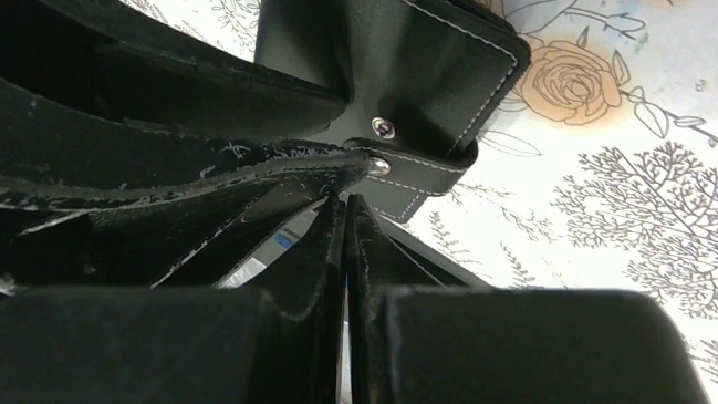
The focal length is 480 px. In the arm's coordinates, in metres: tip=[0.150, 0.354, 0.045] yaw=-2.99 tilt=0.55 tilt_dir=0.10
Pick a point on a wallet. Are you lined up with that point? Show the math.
Wallet: at (373, 31)
Where the gripper would land: (366, 177)
Offset right in the image ≈ -0.006 m
Offset up in the image ≈ 0.047 m
Image right, in the arm's axes = (cos(yaw), sin(yaw)) = (cos(-2.99), sin(-2.99)) = (-0.989, -0.151)
Image up, in the arm's axes = (-sin(yaw), cos(yaw)) = (0.151, -0.989)
Move = offset right × image right + offset up × image up = -0.006 × (-0.989, -0.151) + 0.047 × (0.151, -0.989) = (0.013, -0.046) m
Goal = tip + move = (0.150, 0.354) + (0.013, -0.046) = (0.163, 0.308) m
Distance to move = √(0.013² + (-0.046)²) = 0.048 m
Lined up (within 0.02 m)? 0.048 ≥ 0.02, so no
